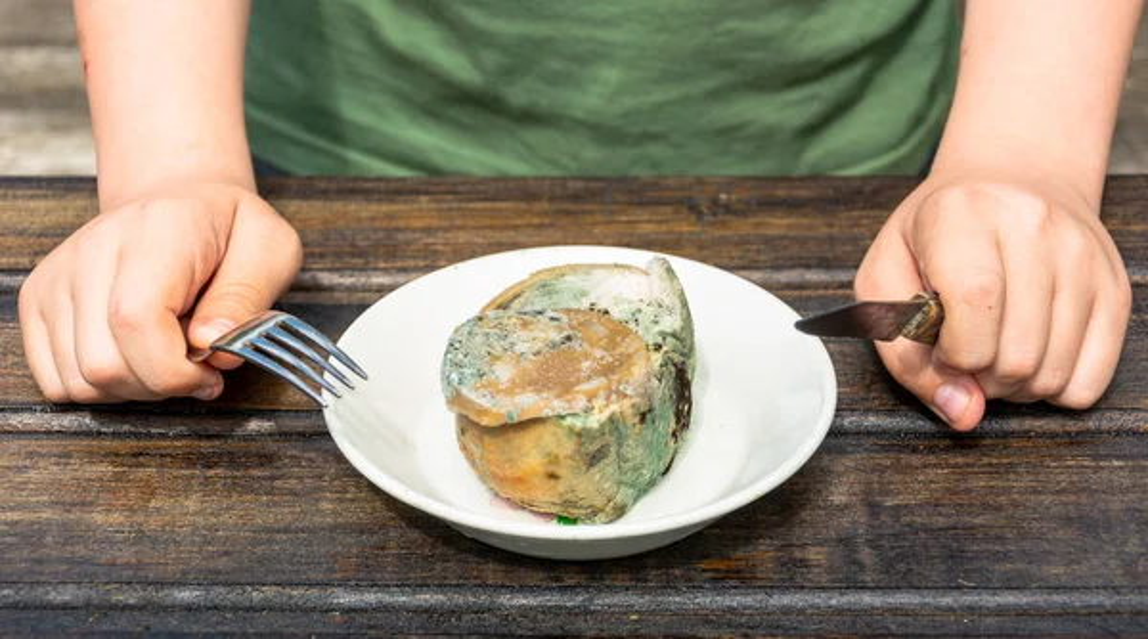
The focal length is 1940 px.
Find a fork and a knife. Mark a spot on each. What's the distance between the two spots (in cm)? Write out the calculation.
Fork: pixel (280, 356), depth ~ 60.8 cm
Knife: pixel (881, 320), depth ~ 60.4 cm
Offset across the image ~ 18.8 cm
Depth offset = 60.8 - 60.4 = 0.4 cm
Distance = sqrt(offset across the image**2 + depth offset**2) = sqrt(18.8**2 + 0.4**2) = 18.8 cm
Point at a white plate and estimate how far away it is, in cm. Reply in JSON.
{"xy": [710, 465], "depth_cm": 59.6}
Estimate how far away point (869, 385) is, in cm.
65.0
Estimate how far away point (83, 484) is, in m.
0.60
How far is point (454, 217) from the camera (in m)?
0.75
